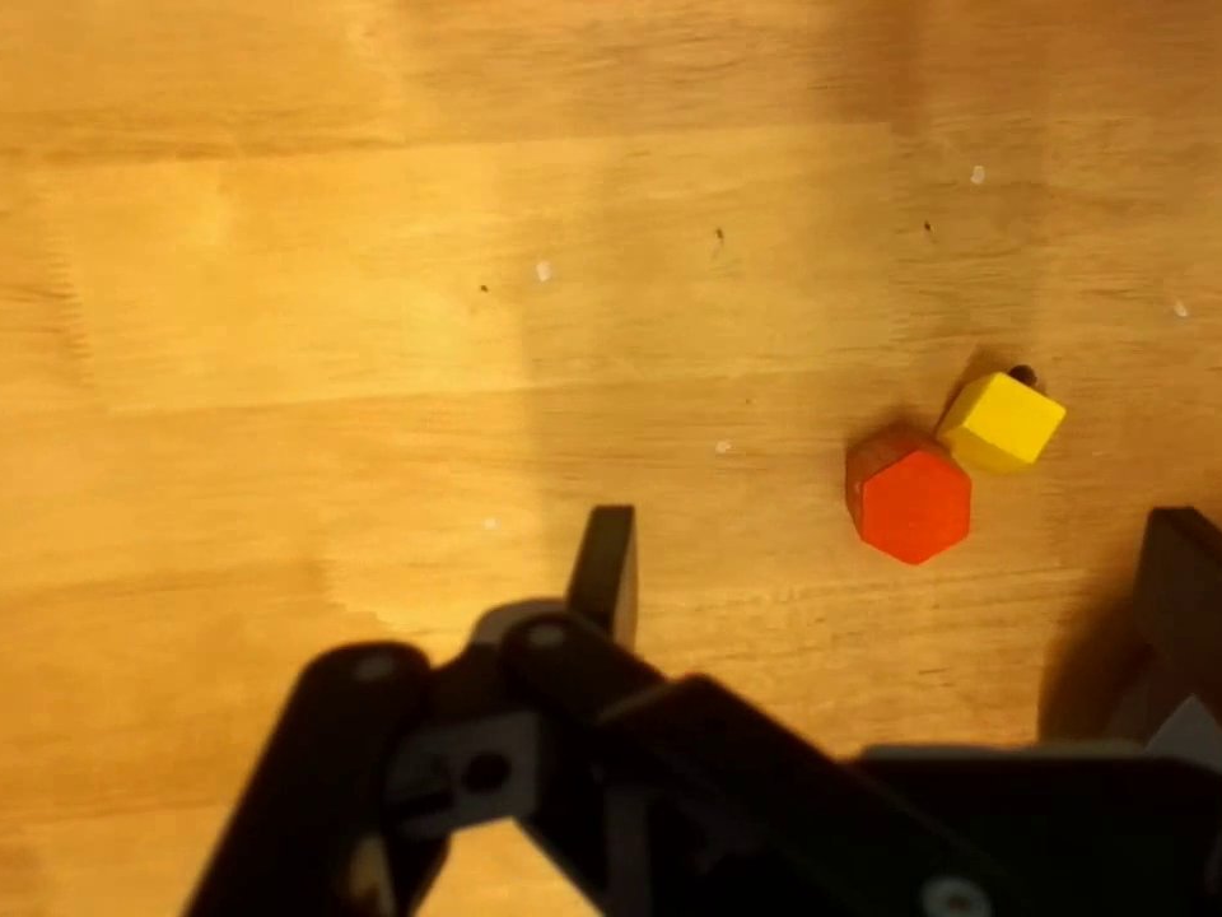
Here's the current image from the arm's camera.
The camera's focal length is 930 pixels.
Width across the red hexagonal block located at column 904, row 475, please. I need it in m. 0.04 m
What is the depth value of the red hexagonal block located at column 904, row 475 in m? 0.29 m
What's the depth of the small yellow block located at column 999, row 422 in this frame in m? 0.30 m
